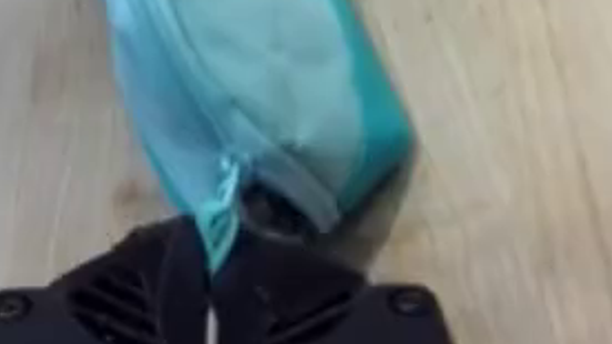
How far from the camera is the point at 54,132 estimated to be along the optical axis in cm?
32.5

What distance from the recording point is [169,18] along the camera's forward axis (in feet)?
0.664

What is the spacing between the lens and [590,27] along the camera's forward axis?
26.1 cm

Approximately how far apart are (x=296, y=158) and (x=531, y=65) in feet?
0.300

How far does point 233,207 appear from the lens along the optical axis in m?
0.210

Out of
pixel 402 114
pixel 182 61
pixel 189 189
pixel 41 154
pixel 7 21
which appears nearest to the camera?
pixel 182 61

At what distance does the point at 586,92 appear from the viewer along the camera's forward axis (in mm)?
251

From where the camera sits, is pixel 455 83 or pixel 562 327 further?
pixel 455 83

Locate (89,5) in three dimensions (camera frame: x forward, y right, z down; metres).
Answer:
(0.358, -0.098, -0.075)

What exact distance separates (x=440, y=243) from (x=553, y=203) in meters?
0.033

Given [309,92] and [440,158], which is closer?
[309,92]

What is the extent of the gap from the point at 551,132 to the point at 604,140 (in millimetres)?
15

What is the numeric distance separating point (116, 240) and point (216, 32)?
10.8cm

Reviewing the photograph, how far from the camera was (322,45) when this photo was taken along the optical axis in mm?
233

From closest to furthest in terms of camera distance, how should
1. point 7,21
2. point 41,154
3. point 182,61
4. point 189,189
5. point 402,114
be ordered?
1. point 182,61
2. point 189,189
3. point 402,114
4. point 41,154
5. point 7,21

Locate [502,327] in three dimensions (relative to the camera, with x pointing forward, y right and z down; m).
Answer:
(0.224, 0.051, 0.041)

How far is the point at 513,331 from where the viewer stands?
0.728ft

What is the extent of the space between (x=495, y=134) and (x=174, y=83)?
104 millimetres

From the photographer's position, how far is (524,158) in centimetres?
24.6

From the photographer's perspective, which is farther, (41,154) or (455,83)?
(41,154)

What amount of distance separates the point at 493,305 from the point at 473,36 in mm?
93

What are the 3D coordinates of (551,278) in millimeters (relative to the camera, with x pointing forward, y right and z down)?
(226, 64, 28)

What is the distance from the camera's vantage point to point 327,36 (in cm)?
23.7
